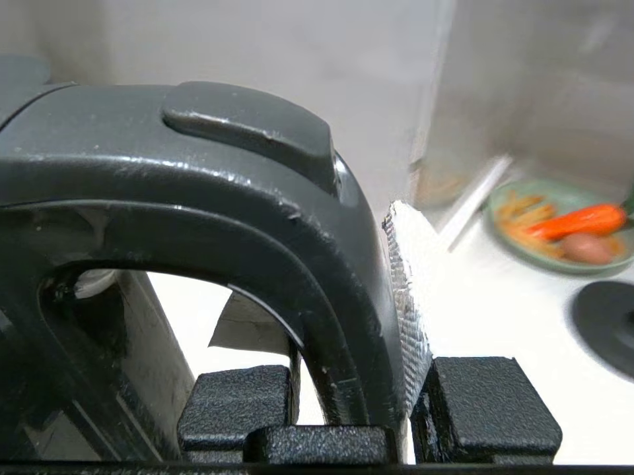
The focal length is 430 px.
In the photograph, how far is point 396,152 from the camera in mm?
331

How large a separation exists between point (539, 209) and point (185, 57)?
1.722 ft

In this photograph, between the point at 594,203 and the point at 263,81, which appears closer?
the point at 263,81

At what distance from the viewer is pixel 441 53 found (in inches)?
10.78

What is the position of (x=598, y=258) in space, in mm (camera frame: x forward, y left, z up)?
(550, -354, -26)

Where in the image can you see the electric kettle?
[158, 197]

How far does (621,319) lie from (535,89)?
327 mm

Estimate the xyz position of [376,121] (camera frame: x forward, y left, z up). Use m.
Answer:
(0.325, -0.044, 0.087)

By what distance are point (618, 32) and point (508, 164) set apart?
215mm

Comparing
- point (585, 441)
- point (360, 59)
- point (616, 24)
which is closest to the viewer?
point (360, 59)

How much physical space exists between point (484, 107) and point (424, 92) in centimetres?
17.3

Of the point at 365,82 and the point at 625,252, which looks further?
the point at 625,252

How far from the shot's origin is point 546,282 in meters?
0.558

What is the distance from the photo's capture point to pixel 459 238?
0.610 meters

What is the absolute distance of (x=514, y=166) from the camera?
69.4 centimetres

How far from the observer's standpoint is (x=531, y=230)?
0.601m

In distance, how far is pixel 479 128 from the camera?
0.468m

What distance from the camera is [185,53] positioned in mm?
393
